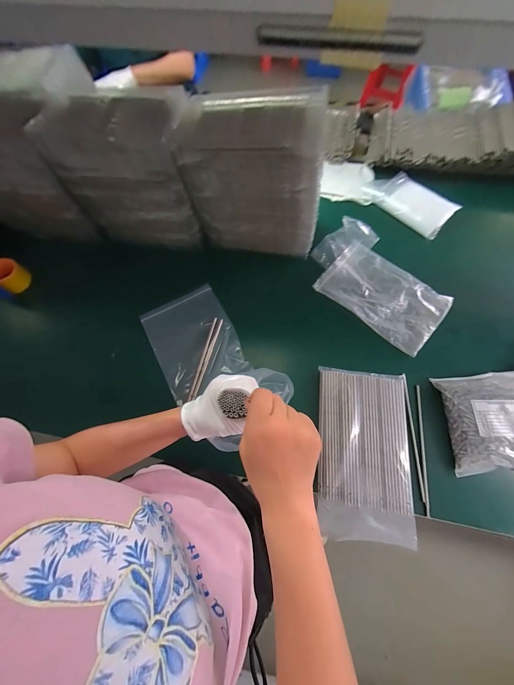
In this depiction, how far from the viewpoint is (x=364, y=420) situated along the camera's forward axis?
0.54 meters

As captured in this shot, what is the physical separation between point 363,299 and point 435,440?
34.9 cm

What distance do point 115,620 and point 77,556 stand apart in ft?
0.16

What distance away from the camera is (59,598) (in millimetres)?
162

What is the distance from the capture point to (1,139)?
444mm

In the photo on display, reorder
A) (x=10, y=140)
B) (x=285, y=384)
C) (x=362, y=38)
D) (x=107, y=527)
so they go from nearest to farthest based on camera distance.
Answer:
(x=107, y=527) → (x=362, y=38) → (x=285, y=384) → (x=10, y=140)

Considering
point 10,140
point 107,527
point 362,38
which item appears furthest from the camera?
point 10,140

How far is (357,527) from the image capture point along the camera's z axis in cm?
46.0

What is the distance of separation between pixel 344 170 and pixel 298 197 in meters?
0.39

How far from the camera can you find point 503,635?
1.07 m

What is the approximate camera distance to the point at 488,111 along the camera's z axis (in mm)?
724

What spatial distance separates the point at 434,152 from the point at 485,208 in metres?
0.30

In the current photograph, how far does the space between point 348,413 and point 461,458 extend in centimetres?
22.0

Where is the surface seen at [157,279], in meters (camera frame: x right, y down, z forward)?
(-0.315, -0.200, 0.799)

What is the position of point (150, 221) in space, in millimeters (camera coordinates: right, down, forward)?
(-258, -292, 610)

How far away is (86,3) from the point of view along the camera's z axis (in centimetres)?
22.7

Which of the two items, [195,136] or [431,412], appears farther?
[431,412]

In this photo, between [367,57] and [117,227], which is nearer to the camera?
[367,57]

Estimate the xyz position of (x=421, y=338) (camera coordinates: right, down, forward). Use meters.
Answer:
(0.389, -0.008, 0.595)

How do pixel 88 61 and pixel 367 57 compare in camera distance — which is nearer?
pixel 367 57

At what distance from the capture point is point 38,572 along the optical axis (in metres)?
0.17

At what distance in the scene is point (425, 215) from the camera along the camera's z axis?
0.68m

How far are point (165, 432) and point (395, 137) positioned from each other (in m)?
0.96
